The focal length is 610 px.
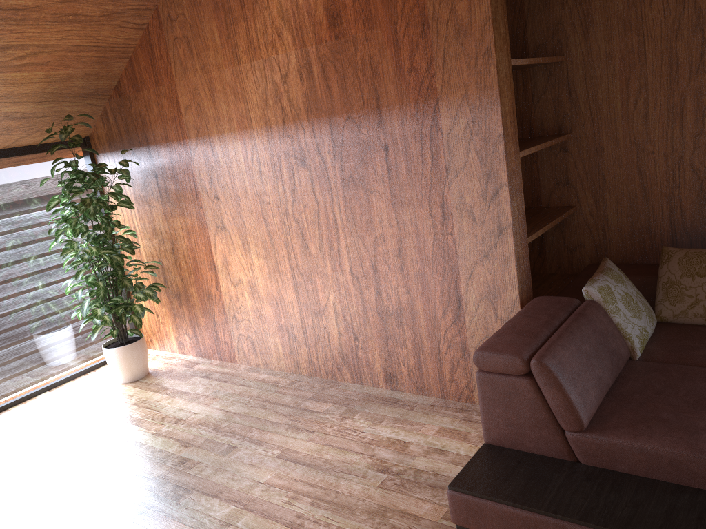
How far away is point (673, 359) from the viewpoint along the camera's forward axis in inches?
94.4

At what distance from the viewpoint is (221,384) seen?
12.0 feet

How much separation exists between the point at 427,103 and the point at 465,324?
101 centimetres

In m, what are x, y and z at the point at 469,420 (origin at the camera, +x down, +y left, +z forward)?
(0.70, -0.49, 2.79)

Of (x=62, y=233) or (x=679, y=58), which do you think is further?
(x=62, y=233)

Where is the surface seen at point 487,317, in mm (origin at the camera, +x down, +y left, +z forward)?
(225, -561, 2750)

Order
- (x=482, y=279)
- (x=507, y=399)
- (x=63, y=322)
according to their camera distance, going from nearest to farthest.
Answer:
(x=507, y=399) → (x=482, y=279) → (x=63, y=322)

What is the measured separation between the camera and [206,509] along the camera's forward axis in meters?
2.44

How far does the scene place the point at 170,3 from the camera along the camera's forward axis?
335cm

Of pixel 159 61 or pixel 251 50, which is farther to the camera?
pixel 159 61

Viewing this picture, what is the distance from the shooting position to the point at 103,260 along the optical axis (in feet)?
12.3

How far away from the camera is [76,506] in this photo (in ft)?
8.56

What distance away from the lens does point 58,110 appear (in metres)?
3.74

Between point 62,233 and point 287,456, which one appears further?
point 62,233

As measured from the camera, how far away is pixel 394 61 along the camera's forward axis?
8.71 ft

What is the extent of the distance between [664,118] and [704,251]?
2.17ft

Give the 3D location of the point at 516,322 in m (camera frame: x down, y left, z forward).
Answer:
(0.21, -0.59, 2.35)

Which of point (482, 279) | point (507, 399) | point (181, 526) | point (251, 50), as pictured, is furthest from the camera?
point (251, 50)

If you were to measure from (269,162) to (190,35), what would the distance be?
832mm

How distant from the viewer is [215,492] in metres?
2.55

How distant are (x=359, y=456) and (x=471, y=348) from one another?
71cm

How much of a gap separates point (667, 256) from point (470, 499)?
1.54m

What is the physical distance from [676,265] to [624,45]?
3.47 feet
